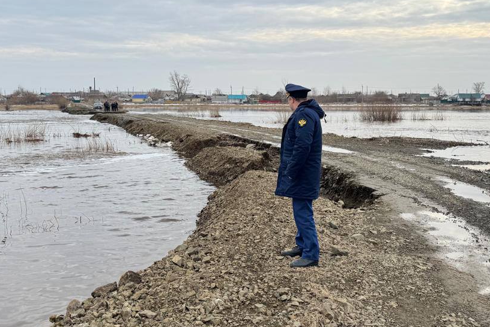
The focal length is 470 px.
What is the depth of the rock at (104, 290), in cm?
568.4
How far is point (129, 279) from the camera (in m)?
5.86
